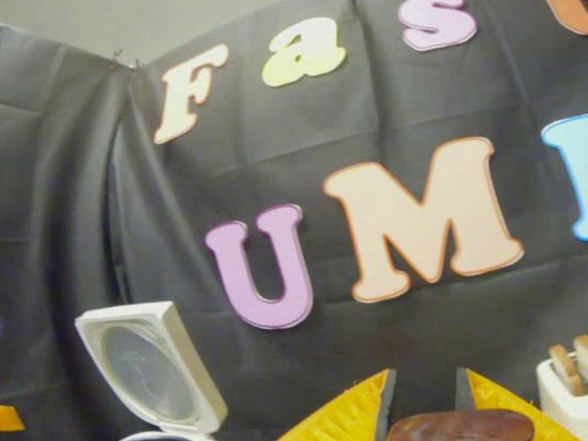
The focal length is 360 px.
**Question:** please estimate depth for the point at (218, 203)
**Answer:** Close to 917 mm.

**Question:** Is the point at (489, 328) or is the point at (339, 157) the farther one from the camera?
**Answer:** The point at (339, 157) is the farther one.

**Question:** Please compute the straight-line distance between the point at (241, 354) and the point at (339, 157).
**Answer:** Straight line: 611 mm.

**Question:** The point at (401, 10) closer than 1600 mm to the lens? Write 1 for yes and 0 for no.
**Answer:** 1

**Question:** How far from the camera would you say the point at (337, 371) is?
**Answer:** Roughly 755 mm.

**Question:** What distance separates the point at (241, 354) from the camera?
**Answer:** Depth: 864 mm.

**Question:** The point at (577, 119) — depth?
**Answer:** I'd say 532 mm.

